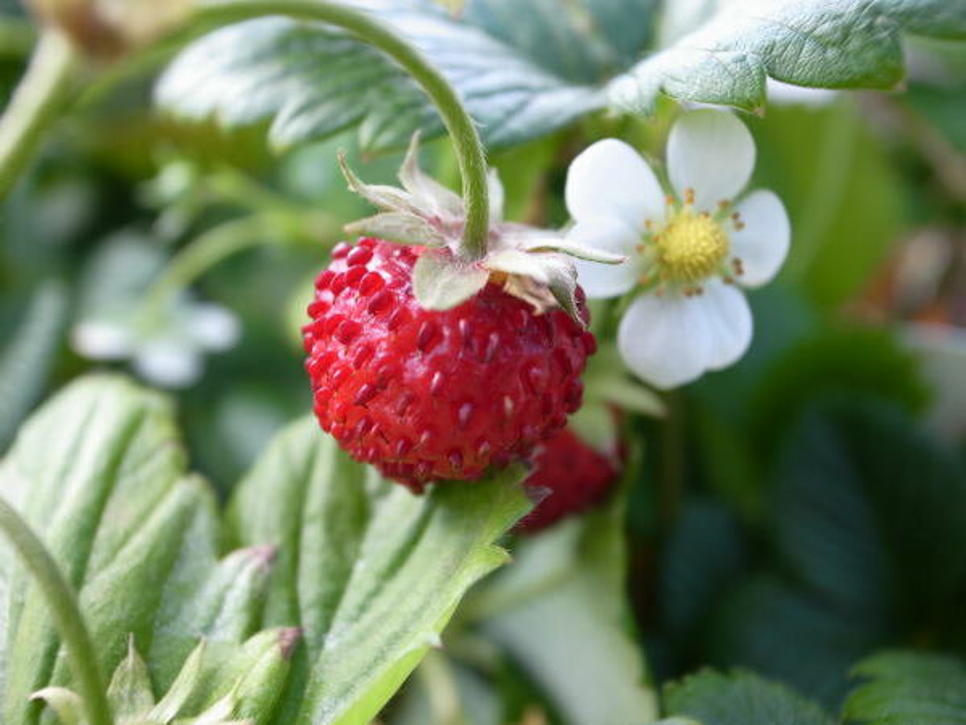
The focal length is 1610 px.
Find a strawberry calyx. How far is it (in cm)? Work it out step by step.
Position in the image: (446, 253)
Edge pixels: (343, 173), (575, 289)
Span in pixels = √((575 − 343)² + (289 − 173)²) = 259 px
True span ≈ 1.3 cm
Distance from the camera = focal length × true span ÷ span in pixels = 1610 × 1.3 ÷ 259 = 8.1 cm
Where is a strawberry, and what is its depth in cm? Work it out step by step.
Position in the image: (437, 368)
Edge pixels: (305, 332), (578, 406)
Span in pixels = √((578 − 305)² + (406 − 332)²) = 283 px
True span ≈ 1.5 cm
Distance from the camera = focal length × true span ÷ span in pixels = 1610 × 1.5 ÷ 283 = 8.5 cm
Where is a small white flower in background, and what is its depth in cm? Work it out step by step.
Position in the image: (680, 245)
Edge pixels: (677, 123), (686, 381)
Span in pixels = √((686 − 677)² + (381 − 123)²) = 258 px
True span ≈ 1.4 cm
Distance from the camera = focal length × true span ÷ span in pixels = 1610 × 1.4 ÷ 258 = 8.7 cm
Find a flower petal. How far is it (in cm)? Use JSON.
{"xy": [710, 157], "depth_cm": 8.9}
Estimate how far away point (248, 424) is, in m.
0.130
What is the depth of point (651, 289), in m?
0.091
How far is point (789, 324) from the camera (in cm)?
12.9
